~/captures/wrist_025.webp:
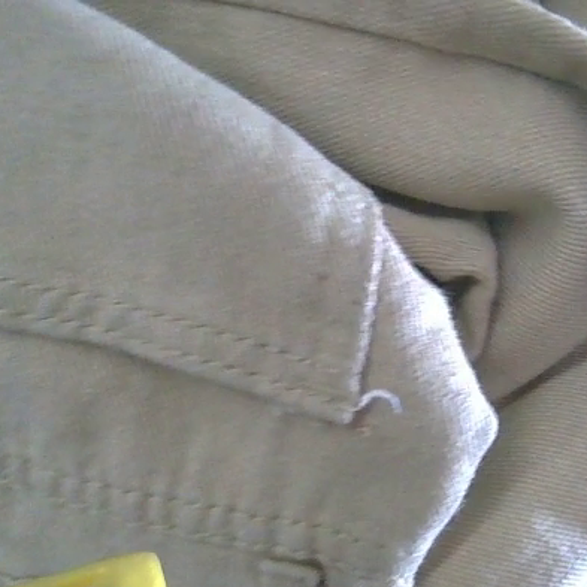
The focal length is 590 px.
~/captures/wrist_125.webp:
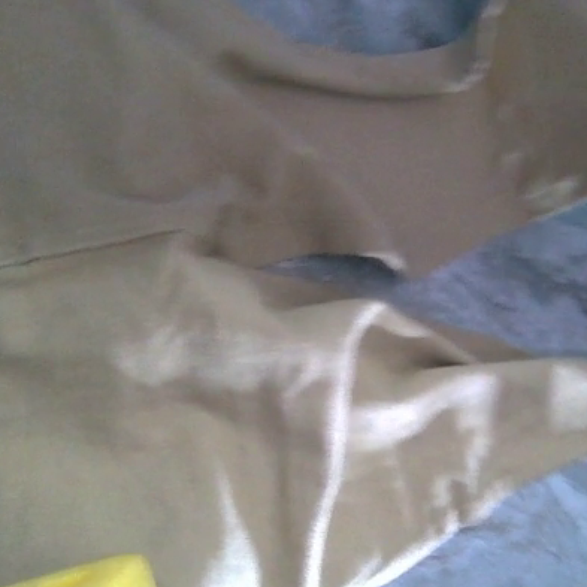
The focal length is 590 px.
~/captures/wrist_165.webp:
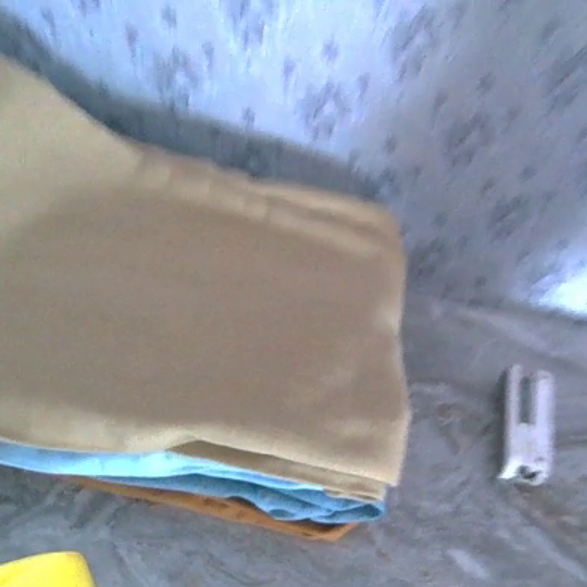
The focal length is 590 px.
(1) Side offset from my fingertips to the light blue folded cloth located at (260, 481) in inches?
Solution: 2.8 in to the left
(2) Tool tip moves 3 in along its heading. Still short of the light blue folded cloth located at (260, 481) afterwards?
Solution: yes
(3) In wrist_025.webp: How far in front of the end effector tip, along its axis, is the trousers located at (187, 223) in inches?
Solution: 1.5 in
